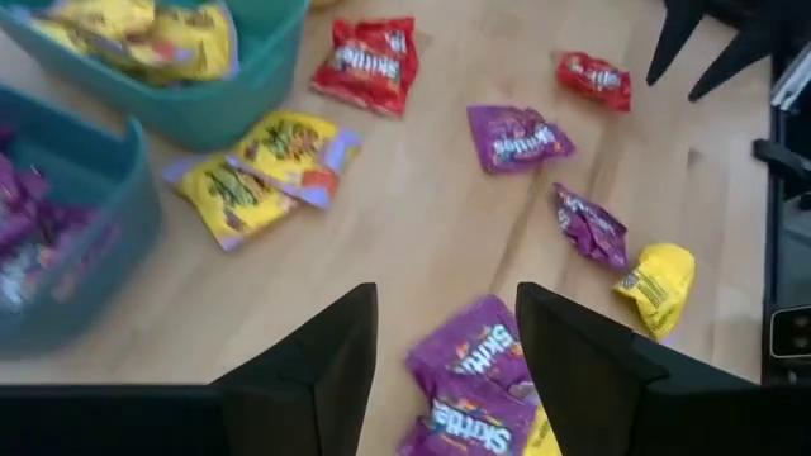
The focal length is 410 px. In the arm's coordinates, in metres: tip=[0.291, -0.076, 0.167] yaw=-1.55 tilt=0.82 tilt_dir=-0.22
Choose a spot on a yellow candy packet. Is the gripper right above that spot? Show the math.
Yellow candy packet: pixel (657, 284)
Spot straight below the gripper: (356, 375)
Error right in the image ≈ 0.222 m
Error up in the image ≈ 0.068 m
Image right, in the arm's axes = (cos(yaw), sin(yaw)) = (cos(-1.55), sin(-1.55)) = (0.021, -1.000)
Image up, in the arm's axes = (-sin(yaw), cos(yaw)) = (1.000, 0.021)
Move = error right × image right + error up × image up = 0.222 × (0.021, -1.000) + 0.068 × (1.000, 0.021) = (0.073, -0.221) m
New position = tip + move = (0.291, -0.076) + (0.073, -0.221) = (0.364, -0.297) m
Length of the move = √(0.073² + (-0.221)²) = 0.233 m
Lined up (within 0.02 m)? 0.233 ≥ 0.02, so no
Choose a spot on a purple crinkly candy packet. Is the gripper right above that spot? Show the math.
Purple crinkly candy packet: pixel (472, 348)
Spot straight below the gripper: (356, 375)
Error right in the image ≈ 0.075 m
Error up in the image ≈ 0.017 m
Image right, in the arm's axes = (cos(yaw), sin(yaw)) = (cos(-1.55), sin(-1.55)) = (0.021, -1.000)
Image up, in the arm's axes = (-sin(yaw), cos(yaw)) = (1.000, 0.021)
Move = error right × image right + error up × image up = 0.075 × (0.021, -1.000) + 0.017 × (1.000, 0.021) = (0.019, -0.075) m
New position = tip + move = (0.291, -0.076) + (0.019, -0.075) = (0.310, -0.151) m
Length of the move = √(0.019² + (-0.075)²) = 0.077 m
Lined up (within 0.02 m)? 0.077 ≥ 0.02, so no
